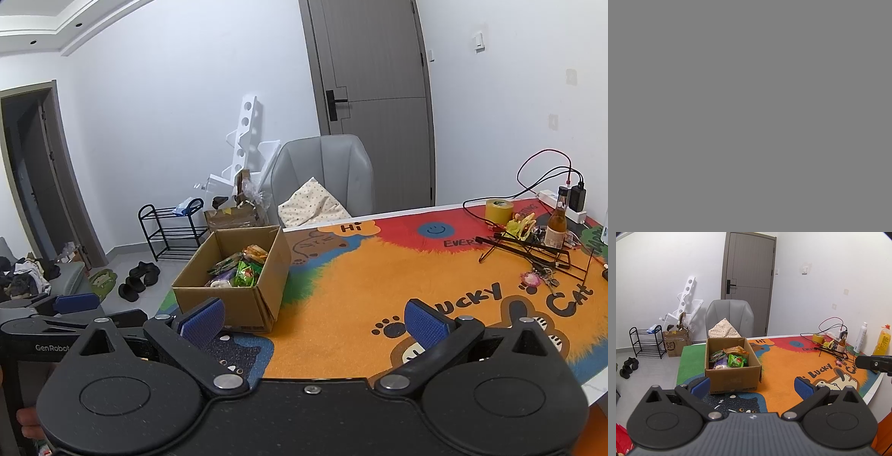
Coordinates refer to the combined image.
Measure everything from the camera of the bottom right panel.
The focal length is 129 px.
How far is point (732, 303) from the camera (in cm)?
125.4
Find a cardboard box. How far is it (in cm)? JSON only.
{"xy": [731, 378], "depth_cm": 34.4}
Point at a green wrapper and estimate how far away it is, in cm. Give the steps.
Location: (736, 361)
Opposite edges: (727, 360), (747, 362)
Size in the image = √((747 − 727)² + (362 − 360)²) = 20 px
Physical size ≈ 6.7 cm
Distance = focal length × physical size ÷ size in the image = 129 × 6.7 ÷ 20 = 43.2 cm
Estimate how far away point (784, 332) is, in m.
1.915
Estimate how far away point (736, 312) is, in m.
1.253
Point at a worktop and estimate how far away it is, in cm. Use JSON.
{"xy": [788, 362], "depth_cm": 56.1}
